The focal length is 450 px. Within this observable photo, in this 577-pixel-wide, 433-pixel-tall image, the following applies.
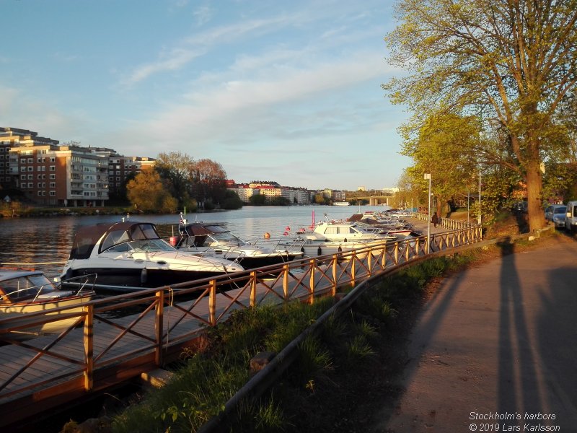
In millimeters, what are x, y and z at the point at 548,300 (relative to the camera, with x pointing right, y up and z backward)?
(5854, -1892, -10172)

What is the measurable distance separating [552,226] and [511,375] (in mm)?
21064

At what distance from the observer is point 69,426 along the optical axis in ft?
15.9

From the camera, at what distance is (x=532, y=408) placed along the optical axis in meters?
4.73

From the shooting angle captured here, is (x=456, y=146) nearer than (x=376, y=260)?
No

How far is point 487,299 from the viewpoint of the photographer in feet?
34.7

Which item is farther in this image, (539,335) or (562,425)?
(539,335)

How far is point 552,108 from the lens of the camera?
19750 millimetres

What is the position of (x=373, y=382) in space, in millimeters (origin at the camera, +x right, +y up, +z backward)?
(1045, -2024, -5523)

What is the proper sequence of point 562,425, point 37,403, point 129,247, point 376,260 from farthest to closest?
point 129,247 > point 376,260 > point 37,403 > point 562,425

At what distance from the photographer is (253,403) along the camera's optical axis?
159 inches

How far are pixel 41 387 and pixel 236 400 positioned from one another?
10.2 feet

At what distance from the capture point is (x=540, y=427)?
429cm

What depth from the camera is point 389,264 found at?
1633 cm

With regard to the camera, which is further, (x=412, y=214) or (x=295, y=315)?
(x=412, y=214)

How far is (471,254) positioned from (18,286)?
15350 millimetres

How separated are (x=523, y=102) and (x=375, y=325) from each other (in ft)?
49.6

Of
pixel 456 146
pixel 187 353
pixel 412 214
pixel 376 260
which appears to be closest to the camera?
pixel 187 353

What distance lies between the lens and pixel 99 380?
19.8 feet

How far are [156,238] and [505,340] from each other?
548 inches

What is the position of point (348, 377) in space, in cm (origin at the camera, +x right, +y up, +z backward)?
(72, -195, -548)

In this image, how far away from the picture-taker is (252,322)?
6805 millimetres

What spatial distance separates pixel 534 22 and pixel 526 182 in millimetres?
7497
